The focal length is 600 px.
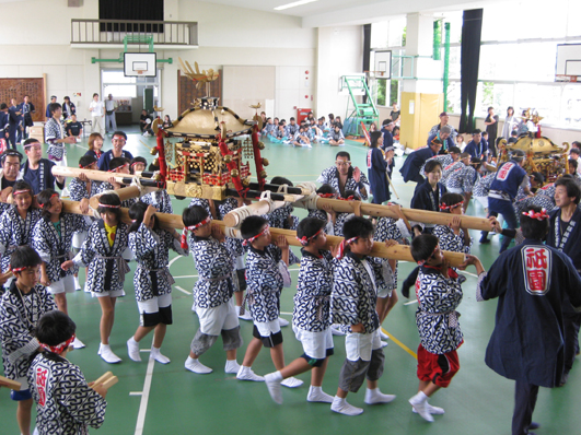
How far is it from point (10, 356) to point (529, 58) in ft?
64.3

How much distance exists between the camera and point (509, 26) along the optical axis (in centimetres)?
2049

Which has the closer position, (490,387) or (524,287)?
(524,287)

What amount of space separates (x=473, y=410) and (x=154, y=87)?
25920 mm

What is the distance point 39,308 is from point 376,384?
284 cm

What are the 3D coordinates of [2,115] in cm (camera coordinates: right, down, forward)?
(-818, -291, 1701)

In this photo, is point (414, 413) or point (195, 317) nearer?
point (414, 413)

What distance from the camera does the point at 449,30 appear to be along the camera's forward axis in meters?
22.4

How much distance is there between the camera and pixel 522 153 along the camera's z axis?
378 inches

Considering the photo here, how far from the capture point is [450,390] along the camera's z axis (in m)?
5.47

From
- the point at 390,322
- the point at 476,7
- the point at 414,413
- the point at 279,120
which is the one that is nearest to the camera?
the point at 414,413

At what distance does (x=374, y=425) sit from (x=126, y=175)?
12.0ft

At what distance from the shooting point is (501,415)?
5.05 m

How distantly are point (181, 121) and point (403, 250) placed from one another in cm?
225

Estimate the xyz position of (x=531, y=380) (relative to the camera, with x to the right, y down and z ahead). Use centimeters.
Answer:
(172, 117, 433)

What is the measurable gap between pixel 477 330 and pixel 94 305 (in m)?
4.51

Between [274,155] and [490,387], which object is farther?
[274,155]

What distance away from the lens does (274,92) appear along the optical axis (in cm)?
2941

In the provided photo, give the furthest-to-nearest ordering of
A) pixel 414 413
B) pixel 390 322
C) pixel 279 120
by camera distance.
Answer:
pixel 279 120 > pixel 390 322 > pixel 414 413

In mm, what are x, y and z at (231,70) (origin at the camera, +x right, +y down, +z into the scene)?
(-2809, -6995, 28529)

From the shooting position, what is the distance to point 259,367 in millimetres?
5841

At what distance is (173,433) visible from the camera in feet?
15.5

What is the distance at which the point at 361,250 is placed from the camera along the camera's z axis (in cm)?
459
